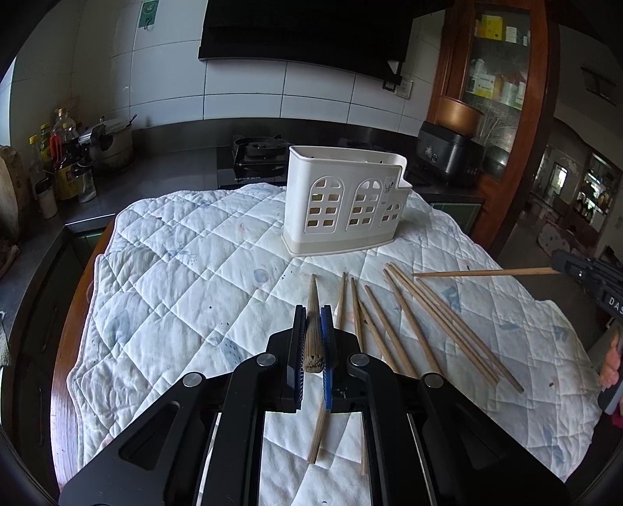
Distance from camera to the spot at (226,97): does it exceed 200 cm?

no

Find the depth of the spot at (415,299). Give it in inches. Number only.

12.1

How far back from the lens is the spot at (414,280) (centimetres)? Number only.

33.9

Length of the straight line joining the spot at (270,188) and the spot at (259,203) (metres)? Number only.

0.072

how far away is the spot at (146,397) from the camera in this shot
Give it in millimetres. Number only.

150

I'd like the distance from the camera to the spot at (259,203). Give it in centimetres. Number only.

45.3

